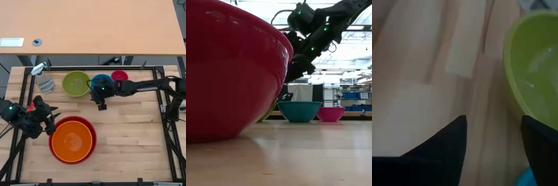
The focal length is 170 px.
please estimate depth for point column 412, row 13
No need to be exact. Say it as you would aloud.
twenty-six centimetres
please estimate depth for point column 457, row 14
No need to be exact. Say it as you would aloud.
twenty-eight centimetres
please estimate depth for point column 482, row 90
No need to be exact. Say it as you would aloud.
twenty-four centimetres
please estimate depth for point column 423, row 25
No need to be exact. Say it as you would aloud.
twenty-six centimetres
